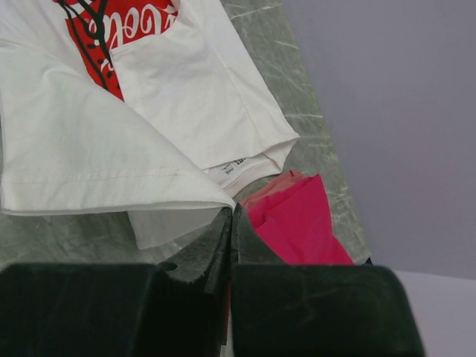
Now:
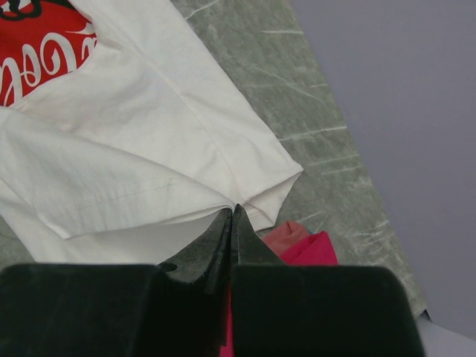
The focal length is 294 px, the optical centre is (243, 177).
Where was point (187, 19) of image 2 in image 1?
[230, 20]
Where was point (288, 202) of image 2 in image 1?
[288, 160]
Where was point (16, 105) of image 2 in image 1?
[121, 48]
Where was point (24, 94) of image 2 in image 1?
[124, 42]
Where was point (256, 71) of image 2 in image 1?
[270, 66]
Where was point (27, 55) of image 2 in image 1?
[131, 15]
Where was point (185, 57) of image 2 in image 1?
[229, 44]
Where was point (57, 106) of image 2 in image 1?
[149, 55]
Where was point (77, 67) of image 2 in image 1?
[161, 32]
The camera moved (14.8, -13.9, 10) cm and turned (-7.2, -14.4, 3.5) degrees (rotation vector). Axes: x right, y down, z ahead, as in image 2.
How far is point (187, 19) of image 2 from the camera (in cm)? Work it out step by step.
In image 1: (230, 20)
Lens distortion: small
Without the rotation = (230, 20) rotated by (7.2, 14.4, -3.5) degrees = (295, -36)
Shift in x = 295 - 187 = 108 px
Pixels from centre = 295 - 243 = 52 px
Depth = (focal length * move right - pixels from centre * move ahead) / shift = (294 * 14.8 - 52 * 10) / 108 = (4351.2 - 520) / 108 = 3831.2 / 108 = 35.5 cm
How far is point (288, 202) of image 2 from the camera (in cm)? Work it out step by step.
In image 1: (288, 160)
Lens distortion: small
Without the rotation = (288, 160) rotated by (7.2, 14.4, -3.5) degrees = (367, 114)
Shift in y = 114 - 202 = -88 px
Pixels from centre = 114 - 177 = -63 px
Depth = (focal length * move down - pixels from centre * move ahead) / shift = (294 * (-13.9) - (-63) * 10) / (-88) = (-4086.6 - (-630)) / (-88) = -3456.6 / (-88) = 39.3 cm
